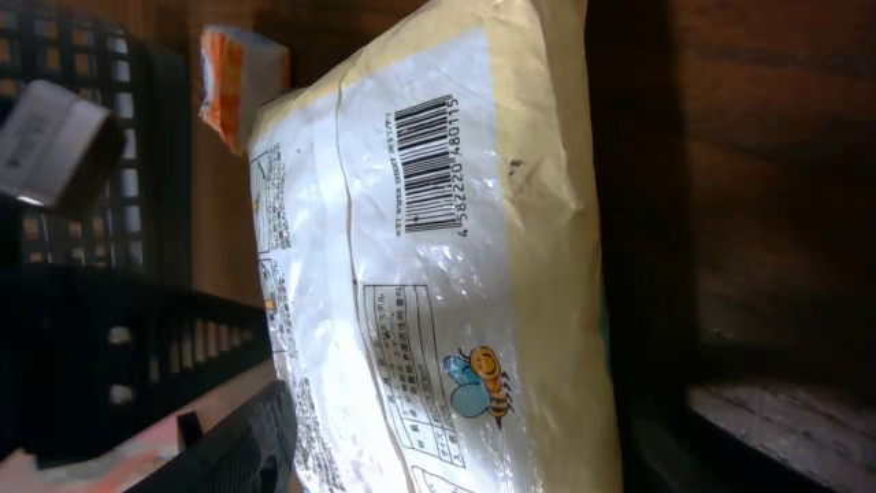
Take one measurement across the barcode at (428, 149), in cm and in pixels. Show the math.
Physical size ≈ 2.3 cm
Opposite edges: (424, 102), (435, 229)
Size in pixels = √((435 - 424)² + (229 - 102)²) = 127 px
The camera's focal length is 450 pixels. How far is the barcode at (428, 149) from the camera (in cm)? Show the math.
Distance from the camera = focal length × physical size / size in pixels = 450 × 2.3 / 127 = 8.1 cm
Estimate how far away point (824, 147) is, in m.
0.07
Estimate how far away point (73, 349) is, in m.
0.15
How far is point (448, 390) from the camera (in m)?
0.08
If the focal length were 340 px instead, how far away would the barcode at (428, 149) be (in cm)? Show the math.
Distance from the camera = focal length × physical size / size in pixels = 340 × 2.3 / 127 = 6.2 cm
